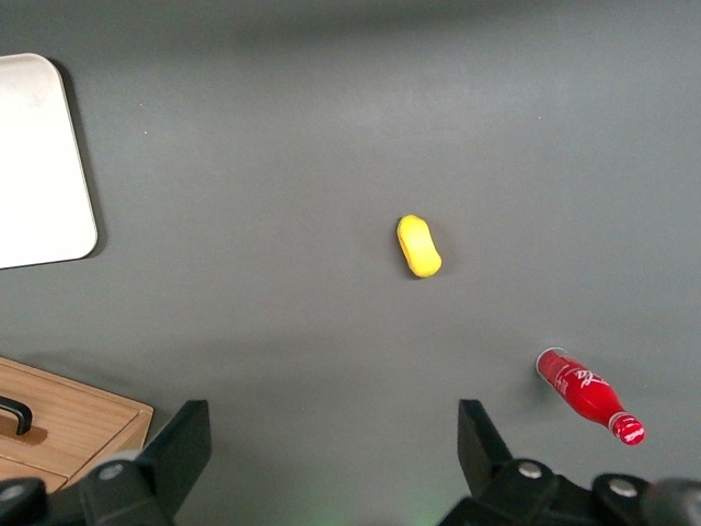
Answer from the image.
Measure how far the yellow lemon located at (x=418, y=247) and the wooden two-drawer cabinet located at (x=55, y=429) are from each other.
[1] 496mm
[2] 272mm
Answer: 1
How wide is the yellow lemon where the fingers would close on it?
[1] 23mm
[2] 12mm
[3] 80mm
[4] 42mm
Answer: 4
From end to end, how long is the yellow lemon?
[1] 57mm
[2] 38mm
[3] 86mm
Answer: 3
